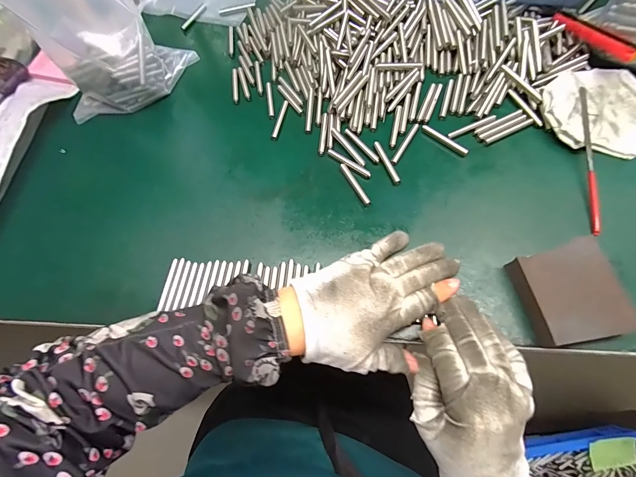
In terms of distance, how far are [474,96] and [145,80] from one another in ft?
1.354

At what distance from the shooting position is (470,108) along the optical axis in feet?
1.211

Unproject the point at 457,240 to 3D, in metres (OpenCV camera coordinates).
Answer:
(0.138, 0.002, 0.314)

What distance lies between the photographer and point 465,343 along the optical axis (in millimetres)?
246

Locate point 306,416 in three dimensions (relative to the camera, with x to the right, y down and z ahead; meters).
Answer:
(-0.014, 0.230, 0.410)

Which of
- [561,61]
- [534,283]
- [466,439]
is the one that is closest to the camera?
[466,439]

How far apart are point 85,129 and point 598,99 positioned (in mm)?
646

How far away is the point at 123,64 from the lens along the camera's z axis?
0.401 meters

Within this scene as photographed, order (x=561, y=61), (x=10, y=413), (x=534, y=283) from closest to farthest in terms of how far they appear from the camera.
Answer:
(x=10, y=413) → (x=534, y=283) → (x=561, y=61)

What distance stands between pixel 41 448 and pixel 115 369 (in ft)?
0.159

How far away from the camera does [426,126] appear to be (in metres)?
0.367

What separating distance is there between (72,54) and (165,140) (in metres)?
0.136

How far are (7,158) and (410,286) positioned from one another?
0.505 meters

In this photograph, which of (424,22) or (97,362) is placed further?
(424,22)

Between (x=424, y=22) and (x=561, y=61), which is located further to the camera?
(x=424, y=22)

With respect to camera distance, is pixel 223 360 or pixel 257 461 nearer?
pixel 223 360

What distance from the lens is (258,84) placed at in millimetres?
430

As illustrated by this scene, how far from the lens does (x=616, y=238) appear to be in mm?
318

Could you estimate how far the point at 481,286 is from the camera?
0.293 m

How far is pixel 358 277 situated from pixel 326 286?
29 mm

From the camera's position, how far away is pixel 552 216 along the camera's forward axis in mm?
309

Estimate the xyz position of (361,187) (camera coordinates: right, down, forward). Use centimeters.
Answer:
(4.7, -5.6, 34.7)

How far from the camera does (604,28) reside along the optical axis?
1.162 ft
